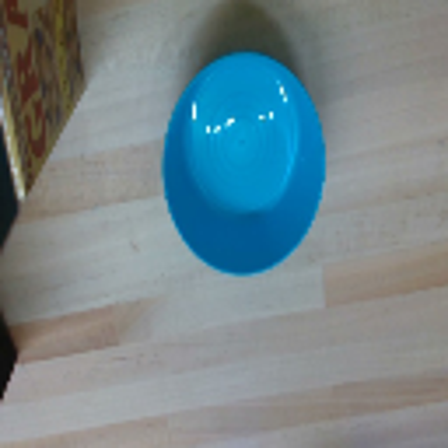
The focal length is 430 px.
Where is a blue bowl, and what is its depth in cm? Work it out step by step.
Location: (246, 159)
Edges: (166, 164), (323, 164)
Apparent size = 323 - 166 = 157 px
Real size: about 11.7 cm
Distance = focal length * real size / apparent size = 430 * 11.7 / 157 = 32.0 cm
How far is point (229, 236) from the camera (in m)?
0.345
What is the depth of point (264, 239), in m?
0.340
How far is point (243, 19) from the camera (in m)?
0.308
